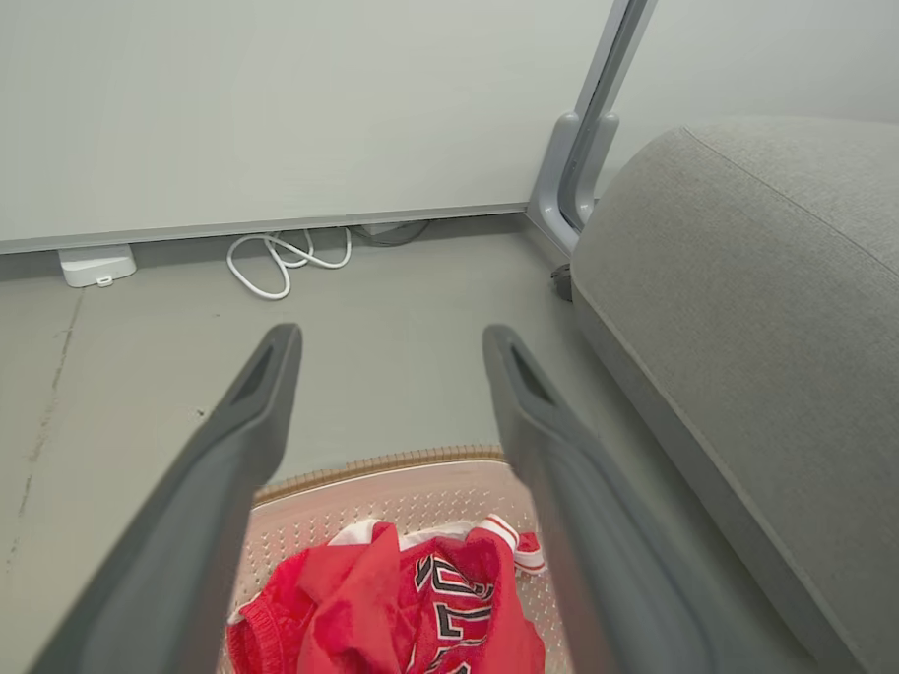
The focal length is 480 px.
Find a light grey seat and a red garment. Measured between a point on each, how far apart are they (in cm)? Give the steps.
Light grey seat: at (804, 264), depth ≈ 37.2 cm
Red garment: at (371, 606), depth ≈ 31.4 cm
Difference across the image ≈ 41.1 cm
Depth difference = 37.2 - 31.4 = 5.8 cm
Distance = √(difference across the image² + depth difference²) = √(41.1² + 5.8²) = 41.5 cm
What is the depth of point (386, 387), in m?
0.61
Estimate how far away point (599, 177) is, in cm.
87.8
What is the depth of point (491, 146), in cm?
75.0
